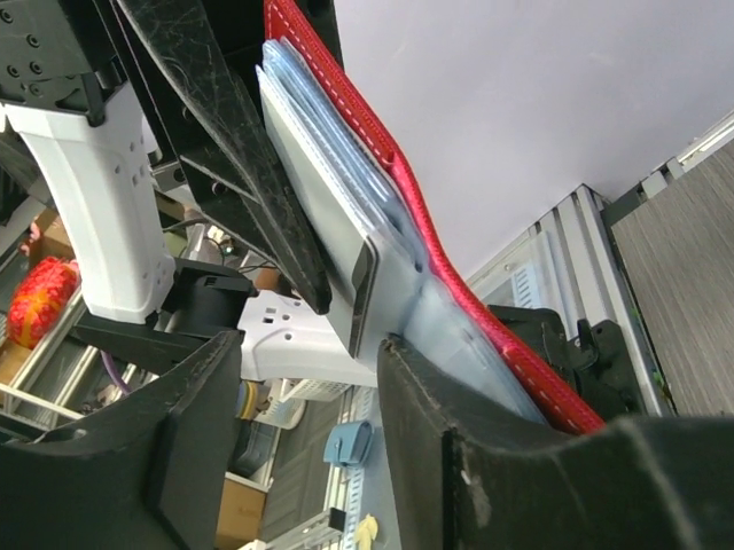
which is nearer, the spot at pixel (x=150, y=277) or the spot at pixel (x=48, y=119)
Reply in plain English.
Out of the spot at pixel (x=150, y=277) and the spot at pixel (x=48, y=119), closest to the camera is the spot at pixel (x=48, y=119).
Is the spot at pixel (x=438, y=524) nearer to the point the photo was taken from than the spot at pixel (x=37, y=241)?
Yep
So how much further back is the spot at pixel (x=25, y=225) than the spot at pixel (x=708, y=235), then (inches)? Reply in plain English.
The depth offset of the spot at pixel (x=25, y=225) relative to the spot at pixel (x=708, y=235) is 135 inches.
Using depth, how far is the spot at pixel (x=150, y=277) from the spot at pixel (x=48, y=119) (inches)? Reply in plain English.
The actual distance between the spot at pixel (x=150, y=277) and the spot at pixel (x=48, y=119) is close to 5 inches.
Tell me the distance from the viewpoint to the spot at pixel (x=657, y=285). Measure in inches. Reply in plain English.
The depth of the spot at pixel (x=657, y=285) is 19 inches.
